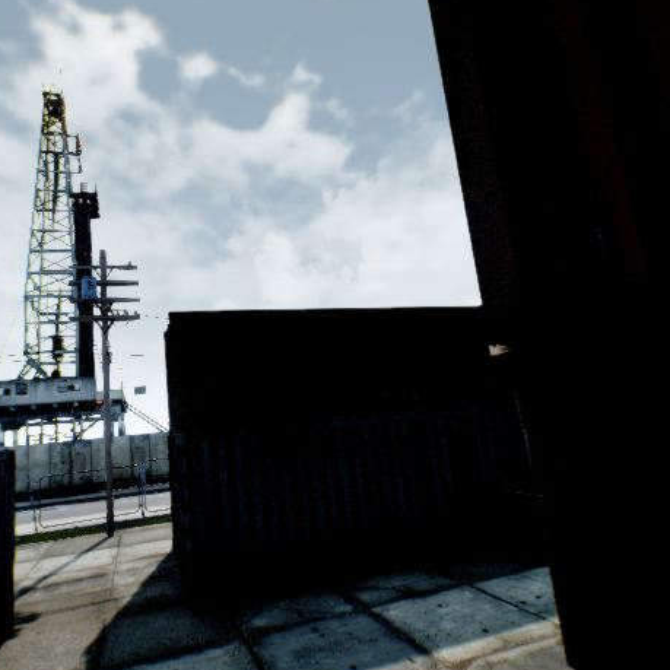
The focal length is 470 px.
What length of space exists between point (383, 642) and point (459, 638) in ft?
3.23

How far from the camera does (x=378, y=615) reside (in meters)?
7.13

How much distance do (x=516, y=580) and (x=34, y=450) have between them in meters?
29.6

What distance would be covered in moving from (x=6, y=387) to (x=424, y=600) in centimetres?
3376

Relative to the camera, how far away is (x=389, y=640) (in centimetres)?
631

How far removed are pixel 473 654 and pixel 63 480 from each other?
29688mm

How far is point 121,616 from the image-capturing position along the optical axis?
764 centimetres

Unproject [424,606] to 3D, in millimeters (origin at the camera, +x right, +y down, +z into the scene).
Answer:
(1333, 4215, 7367)

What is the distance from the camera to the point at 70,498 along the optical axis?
26.4 meters

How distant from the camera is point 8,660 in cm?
624

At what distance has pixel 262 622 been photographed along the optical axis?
709cm

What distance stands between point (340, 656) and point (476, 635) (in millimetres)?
1822

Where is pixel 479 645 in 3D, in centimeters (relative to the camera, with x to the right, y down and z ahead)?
(177, 392, 604)

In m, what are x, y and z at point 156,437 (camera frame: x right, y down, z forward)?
(-12.31, 7.02, 30.73)

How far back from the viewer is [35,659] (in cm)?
624

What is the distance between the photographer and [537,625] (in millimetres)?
6533

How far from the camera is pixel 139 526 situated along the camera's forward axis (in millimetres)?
15984

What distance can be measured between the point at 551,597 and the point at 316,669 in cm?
392
